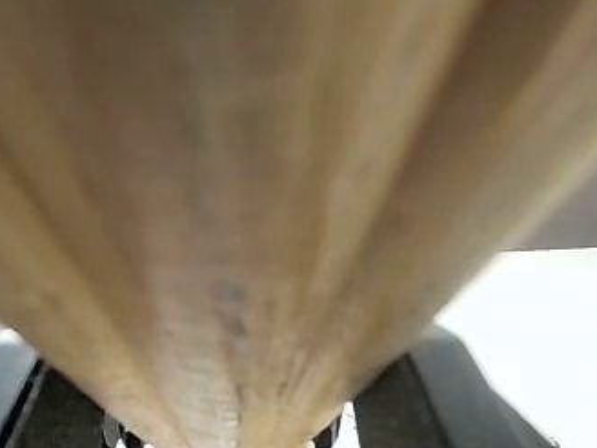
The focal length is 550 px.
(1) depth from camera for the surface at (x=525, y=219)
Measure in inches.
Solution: Roughly 2.2 inches.
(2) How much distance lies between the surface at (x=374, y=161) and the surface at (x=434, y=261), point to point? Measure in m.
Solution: My estimate is 0.016 metres.
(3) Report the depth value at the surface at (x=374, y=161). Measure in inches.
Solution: It's about 1.8 inches away.
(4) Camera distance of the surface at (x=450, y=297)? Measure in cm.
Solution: Estimated at 6.5 centimetres.
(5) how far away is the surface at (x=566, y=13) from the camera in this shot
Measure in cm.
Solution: About 4.0 centimetres from the camera.
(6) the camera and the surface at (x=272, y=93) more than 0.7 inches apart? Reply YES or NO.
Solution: YES
